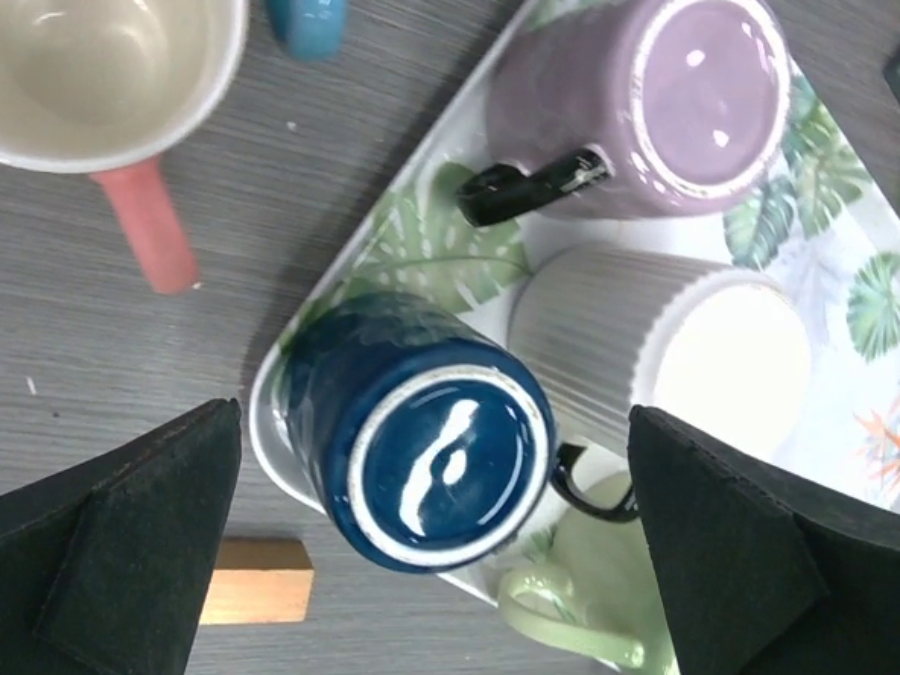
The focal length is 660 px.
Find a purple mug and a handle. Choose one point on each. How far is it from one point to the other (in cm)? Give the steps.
Purple mug: pixel (639, 95), depth ≈ 21.1 cm
Handle: pixel (133, 184), depth ≈ 16.1 cm
Offset across the image ≈ 14.5 cm
Depth offset = 21.1 - 16.1 = 5.0 cm
Total distance = √(offset across the image² + depth offset²) = √(14.5² + 5.0²) = 15.3 cm
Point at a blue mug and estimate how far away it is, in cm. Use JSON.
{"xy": [418, 412], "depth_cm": 20.6}
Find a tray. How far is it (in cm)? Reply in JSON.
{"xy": [885, 432], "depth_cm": 44.4}
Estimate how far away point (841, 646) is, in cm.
7.0
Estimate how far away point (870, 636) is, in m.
0.07
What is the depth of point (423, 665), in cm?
33.9
